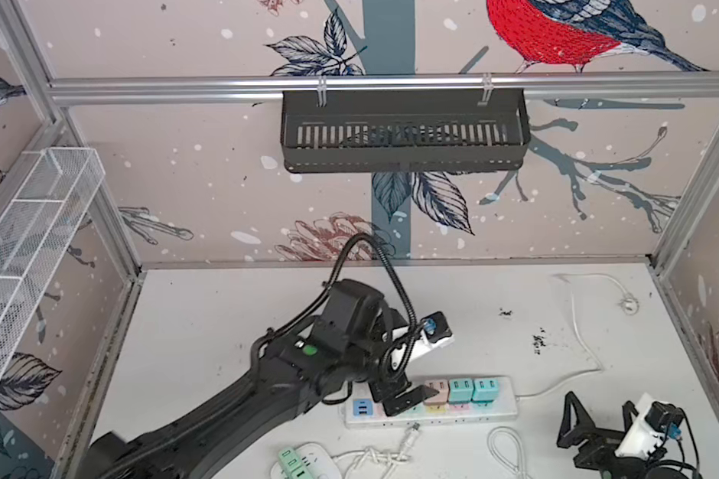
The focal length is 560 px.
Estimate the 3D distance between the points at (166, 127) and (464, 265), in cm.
67.9
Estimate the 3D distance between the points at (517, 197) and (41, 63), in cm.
90.1
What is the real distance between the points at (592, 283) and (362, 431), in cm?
59.2
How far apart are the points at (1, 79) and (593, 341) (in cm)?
111.9
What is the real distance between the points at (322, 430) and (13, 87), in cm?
75.6
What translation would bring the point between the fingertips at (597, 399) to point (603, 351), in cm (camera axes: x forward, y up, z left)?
26.3, 5.0, -12.0
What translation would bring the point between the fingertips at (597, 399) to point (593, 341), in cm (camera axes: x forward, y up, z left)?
27.5, 6.9, -10.5
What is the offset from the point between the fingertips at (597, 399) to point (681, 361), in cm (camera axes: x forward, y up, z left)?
25.5, 3.2, -26.8
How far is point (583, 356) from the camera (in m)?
1.076
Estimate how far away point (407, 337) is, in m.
0.702
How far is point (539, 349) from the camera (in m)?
1.082
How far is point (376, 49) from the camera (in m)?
0.934
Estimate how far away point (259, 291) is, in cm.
120.6
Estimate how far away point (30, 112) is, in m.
0.941
